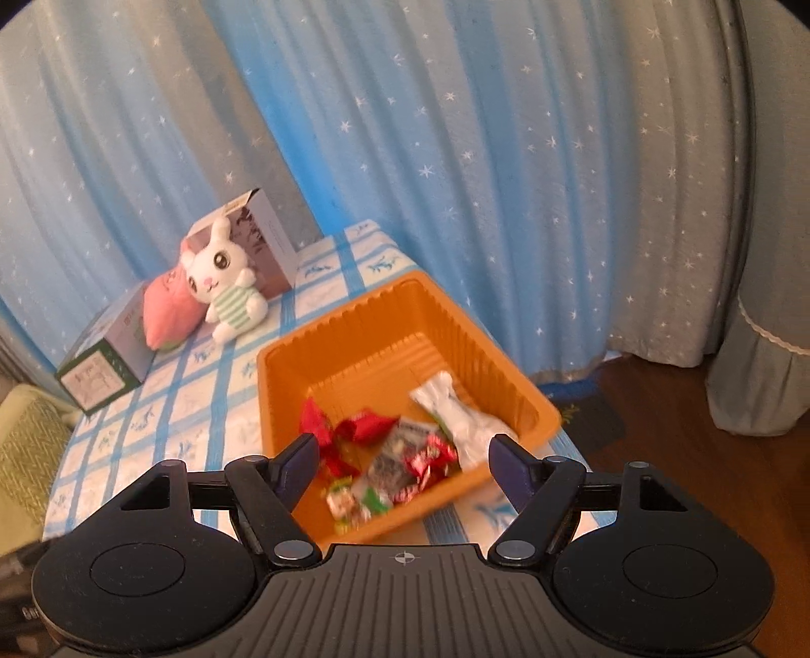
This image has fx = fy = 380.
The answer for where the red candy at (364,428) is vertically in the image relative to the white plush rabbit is down.
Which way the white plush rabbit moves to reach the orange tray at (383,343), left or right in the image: right.
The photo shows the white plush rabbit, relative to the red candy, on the left.
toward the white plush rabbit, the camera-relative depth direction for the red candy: farther
